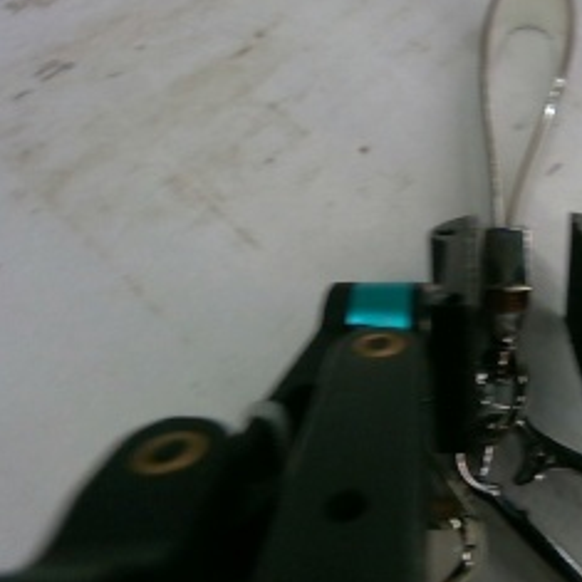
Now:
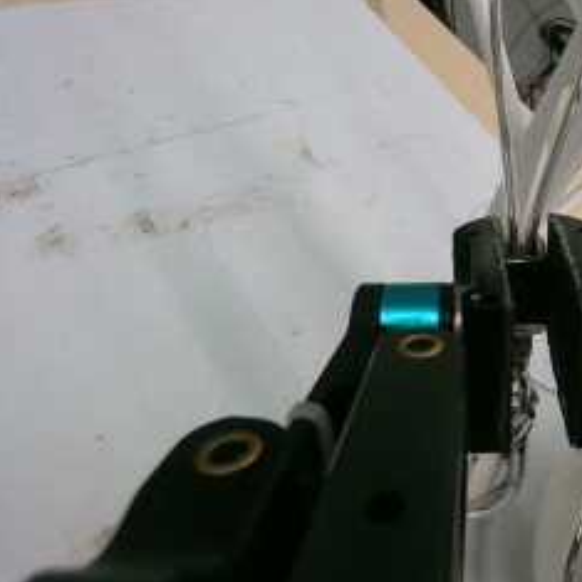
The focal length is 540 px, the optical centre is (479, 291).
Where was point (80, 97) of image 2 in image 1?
out of view
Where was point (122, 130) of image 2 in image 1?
out of view
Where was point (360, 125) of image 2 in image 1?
out of view
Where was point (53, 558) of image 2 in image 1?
out of view
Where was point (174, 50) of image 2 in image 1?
out of view
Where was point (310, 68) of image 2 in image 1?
out of view
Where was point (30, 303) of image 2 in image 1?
out of view
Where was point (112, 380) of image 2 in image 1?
out of view
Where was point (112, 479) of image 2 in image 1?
out of view
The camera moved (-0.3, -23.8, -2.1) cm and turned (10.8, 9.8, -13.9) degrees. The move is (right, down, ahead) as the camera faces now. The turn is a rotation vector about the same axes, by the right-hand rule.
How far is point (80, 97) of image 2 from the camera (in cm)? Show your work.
Match in image 1: out of view, so can't triangulate
Estimated depth: about 30.2 cm
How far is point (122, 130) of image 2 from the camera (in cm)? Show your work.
Match in image 1: out of view, so can't triangulate
Estimated depth: about 29.8 cm
